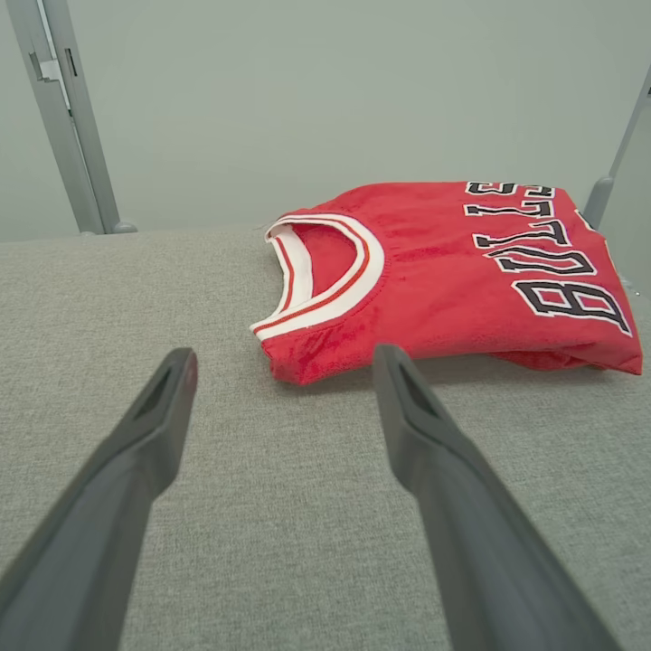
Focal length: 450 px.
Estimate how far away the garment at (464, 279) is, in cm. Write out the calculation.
Physical size ≈ 19.9 cm
Opposite edges: (283, 285), (617, 275)
Apparent size = √((617 − 283)² + (285 − 275)²) = 334 px
Distance = focal length × physical size ÷ apparent size = 450 × 19.9 ÷ 334 = 26.8 cm
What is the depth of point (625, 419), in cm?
22.8
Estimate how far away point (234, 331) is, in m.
0.29
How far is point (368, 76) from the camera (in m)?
0.66
